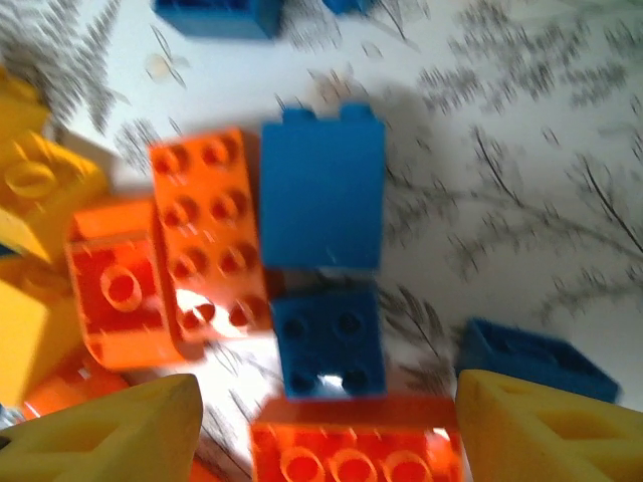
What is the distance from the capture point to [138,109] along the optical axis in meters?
0.142

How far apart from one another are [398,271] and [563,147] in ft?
0.205

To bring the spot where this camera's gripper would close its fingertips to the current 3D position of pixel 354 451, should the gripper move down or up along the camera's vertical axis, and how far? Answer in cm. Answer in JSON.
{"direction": "down", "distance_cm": 2.8}

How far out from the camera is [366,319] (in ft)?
0.368

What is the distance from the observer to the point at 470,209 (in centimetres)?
12.4

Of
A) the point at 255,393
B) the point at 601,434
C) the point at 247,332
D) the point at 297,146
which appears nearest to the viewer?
the point at 601,434

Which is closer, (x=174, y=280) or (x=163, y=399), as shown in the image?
(x=163, y=399)

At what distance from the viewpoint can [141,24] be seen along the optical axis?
0.454ft

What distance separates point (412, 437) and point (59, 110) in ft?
0.554

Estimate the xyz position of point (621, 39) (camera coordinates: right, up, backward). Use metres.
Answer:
(0.086, 0.058, -0.112)

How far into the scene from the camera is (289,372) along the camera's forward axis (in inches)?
4.58

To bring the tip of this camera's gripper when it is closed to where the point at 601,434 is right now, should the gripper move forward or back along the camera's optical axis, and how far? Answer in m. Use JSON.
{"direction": "back", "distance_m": 0.027}

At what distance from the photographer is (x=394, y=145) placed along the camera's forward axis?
126 mm

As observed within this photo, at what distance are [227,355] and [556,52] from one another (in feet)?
0.480

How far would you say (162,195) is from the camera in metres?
0.121

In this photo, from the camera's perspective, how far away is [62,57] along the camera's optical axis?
0.476 ft

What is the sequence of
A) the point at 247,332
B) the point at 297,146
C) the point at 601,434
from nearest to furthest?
the point at 601,434 < the point at 297,146 < the point at 247,332

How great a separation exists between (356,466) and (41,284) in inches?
4.60

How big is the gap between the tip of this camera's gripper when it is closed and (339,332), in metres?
0.021

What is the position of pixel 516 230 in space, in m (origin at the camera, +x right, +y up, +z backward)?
(0.060, 0.003, -0.122)

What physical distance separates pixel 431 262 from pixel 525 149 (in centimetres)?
4.5

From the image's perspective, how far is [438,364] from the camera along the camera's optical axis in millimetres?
131

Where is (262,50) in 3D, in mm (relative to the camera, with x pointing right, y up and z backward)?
(-21, 64, -131)

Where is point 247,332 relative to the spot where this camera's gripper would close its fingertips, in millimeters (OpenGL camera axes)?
(-25, 7, -27)

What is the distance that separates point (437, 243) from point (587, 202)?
46mm

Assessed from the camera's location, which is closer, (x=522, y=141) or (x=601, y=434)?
(x=601, y=434)

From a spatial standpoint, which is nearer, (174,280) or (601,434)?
(601,434)
